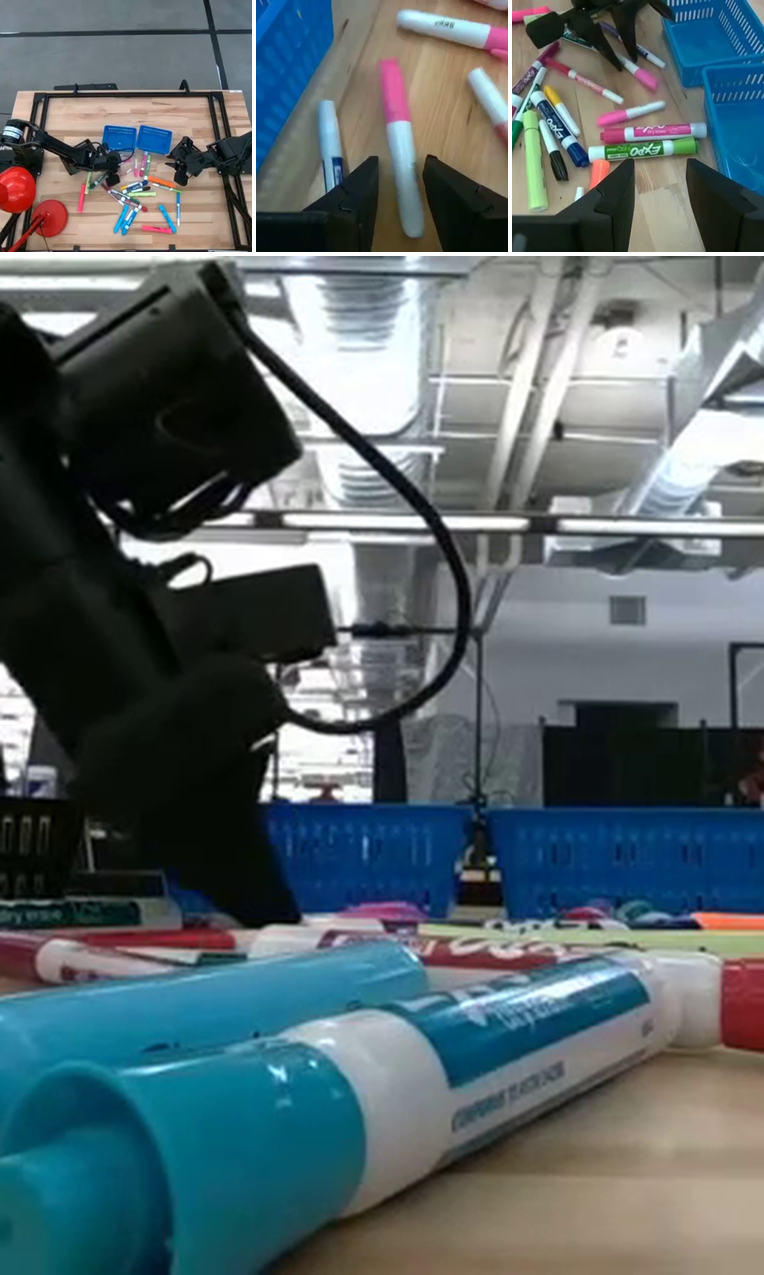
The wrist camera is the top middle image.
lateral offset of the white-and-blue marker near 328,143 from the gripper fingers? Roughly is fine. Spell it out.
Answer: left three centimetres
Is the separation between the pink-and-white marker near 397,133 and the tool tip below 4 centimetres?
Answer: yes
distance from camera to the white-and-blue marker near 328,143? Roughly is fine. Spell it out.
Answer: eleven centimetres
